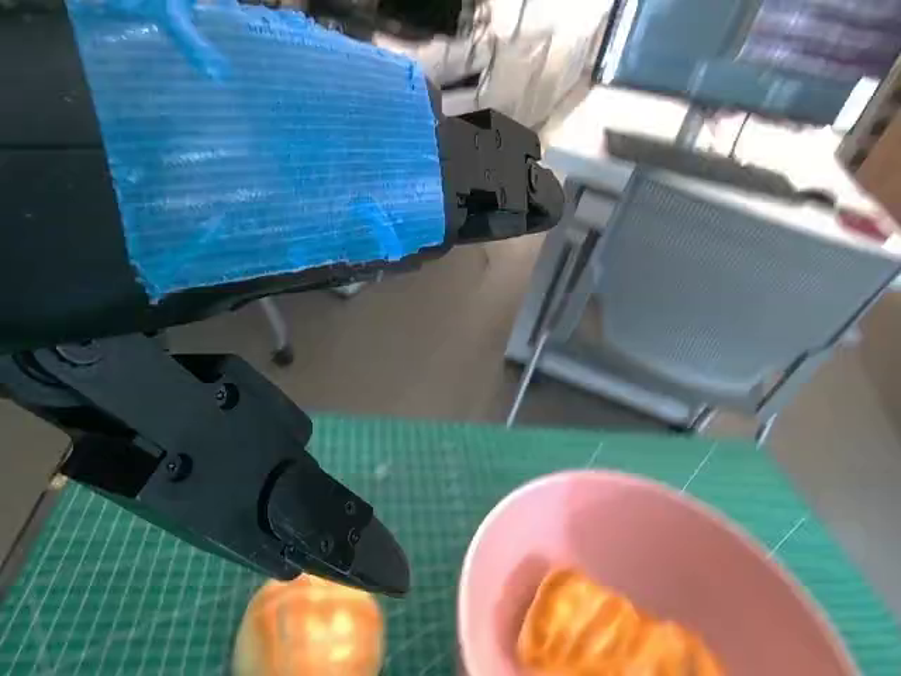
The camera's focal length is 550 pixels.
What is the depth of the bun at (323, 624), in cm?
27.1
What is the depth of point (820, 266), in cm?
80.1
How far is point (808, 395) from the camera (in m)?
1.79
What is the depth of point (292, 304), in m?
1.49
